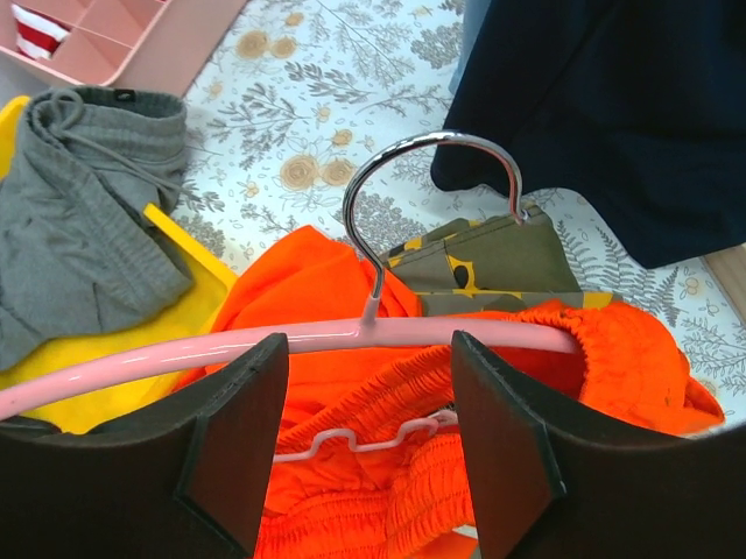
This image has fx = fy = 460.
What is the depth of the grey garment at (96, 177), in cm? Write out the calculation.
Physical size: about 23.2 cm
Edges: (96, 86), (96, 334)
Size in pixels = 334 - 86 = 248 px
Distance from the camera = focal length * physical size / size in pixels = 460 * 23.2 / 248 = 43.0 cm
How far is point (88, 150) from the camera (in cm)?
41.5
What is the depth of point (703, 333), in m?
0.346
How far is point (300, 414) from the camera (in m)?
0.302
